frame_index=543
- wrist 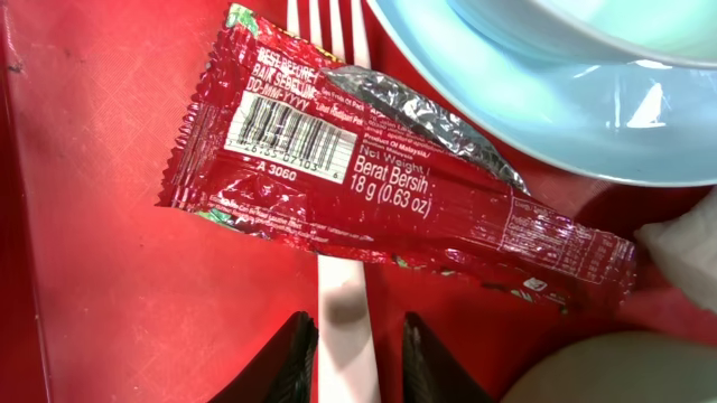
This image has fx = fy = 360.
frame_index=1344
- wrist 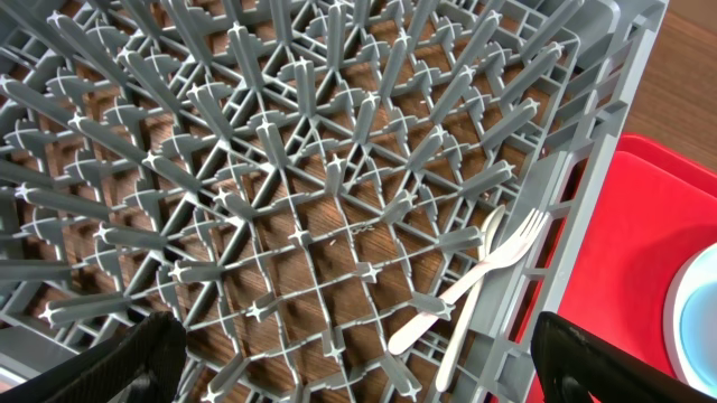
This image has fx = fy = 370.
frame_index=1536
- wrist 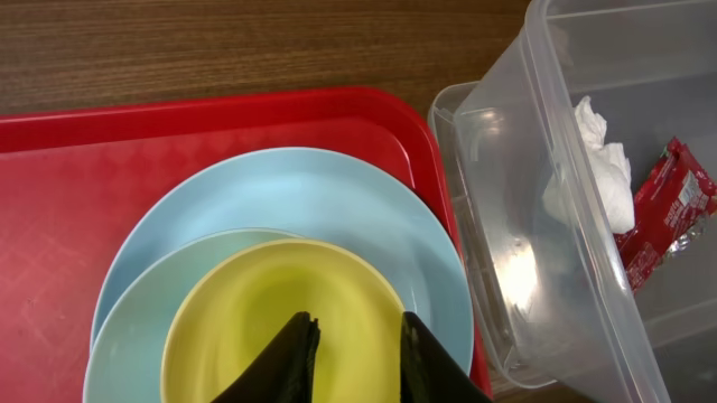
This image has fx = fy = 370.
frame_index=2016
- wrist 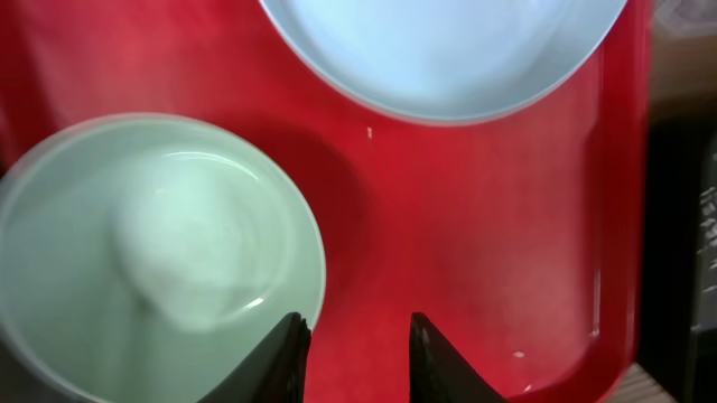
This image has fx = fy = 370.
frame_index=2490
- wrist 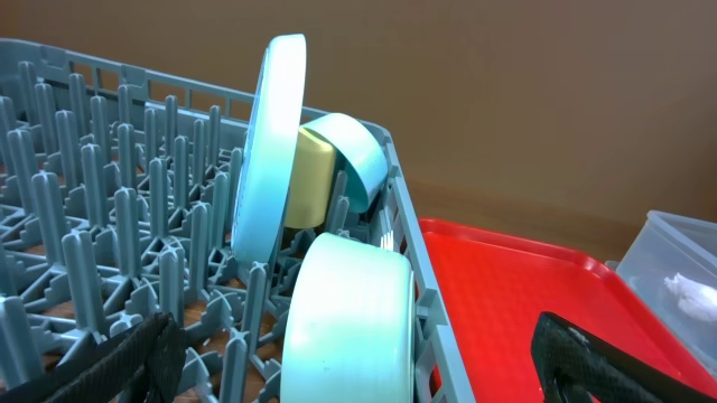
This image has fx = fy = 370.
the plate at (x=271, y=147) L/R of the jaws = left
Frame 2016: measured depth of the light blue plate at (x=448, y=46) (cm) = 18.0
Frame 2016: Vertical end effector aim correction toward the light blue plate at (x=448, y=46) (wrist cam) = up
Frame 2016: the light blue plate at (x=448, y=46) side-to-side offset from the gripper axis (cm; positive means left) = -4.5
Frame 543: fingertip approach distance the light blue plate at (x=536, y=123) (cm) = 3.2
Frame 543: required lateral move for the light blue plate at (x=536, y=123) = right
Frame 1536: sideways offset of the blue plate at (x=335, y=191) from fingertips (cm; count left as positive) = 1.3
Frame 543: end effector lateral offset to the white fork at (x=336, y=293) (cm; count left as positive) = 0.6
